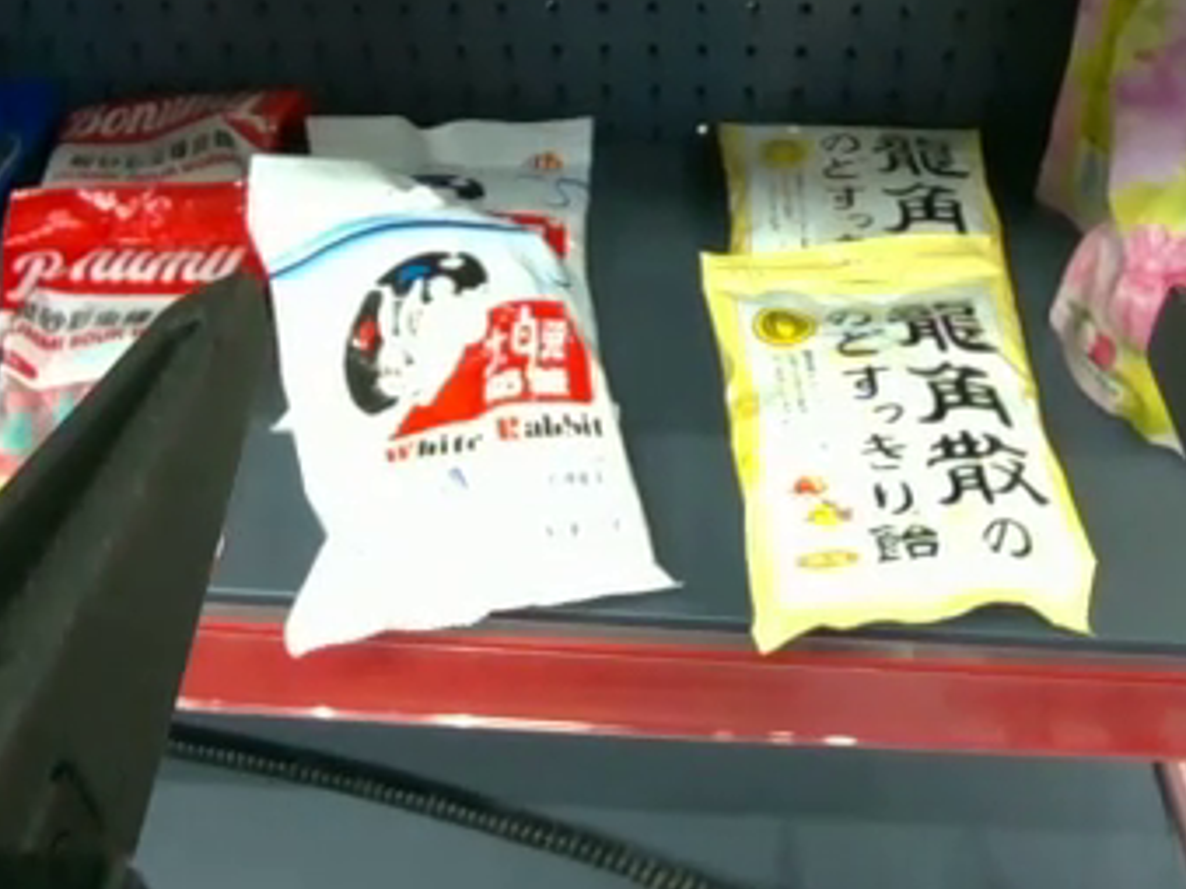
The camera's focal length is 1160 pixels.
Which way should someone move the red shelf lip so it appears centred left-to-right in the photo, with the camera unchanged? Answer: Left.
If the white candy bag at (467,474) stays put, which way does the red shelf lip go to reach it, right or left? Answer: Left.
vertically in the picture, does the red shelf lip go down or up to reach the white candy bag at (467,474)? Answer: Up.
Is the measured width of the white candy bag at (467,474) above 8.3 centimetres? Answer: Yes.
